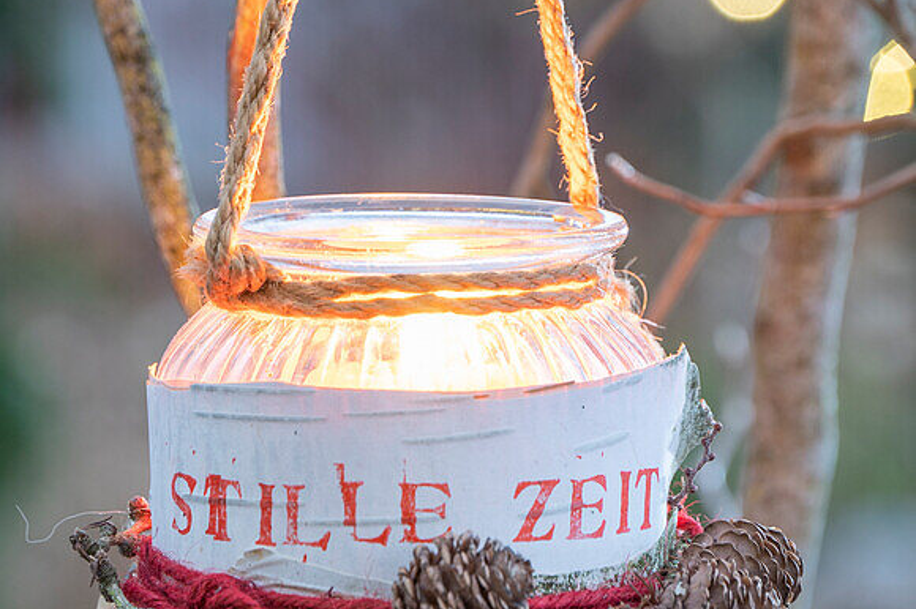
Query: Measure the hanging lantern @ x=420, y=401 to pixel x=417, y=474, straight line.
Result: about 15 mm
Query: For this image, determine the depth of the hanging lantern @ x=420, y=401.
Result: about 477 mm
Query: Depth estimate for pixel x=581, y=576, please.
Result: about 490 mm
Query: What's the depth of the white birch bark wrap @ x=401, y=497 in this frame?
Result: about 479 mm
Query: Roughly how far is the white birch bark wrap @ x=401, y=497 from pixel x=491, y=564 in the actual scene?
Result: about 23 mm
Query: How far apart are pixel x=544, y=493 and pixel x=581, y=576 in real space, point to point?
Result: about 20 mm
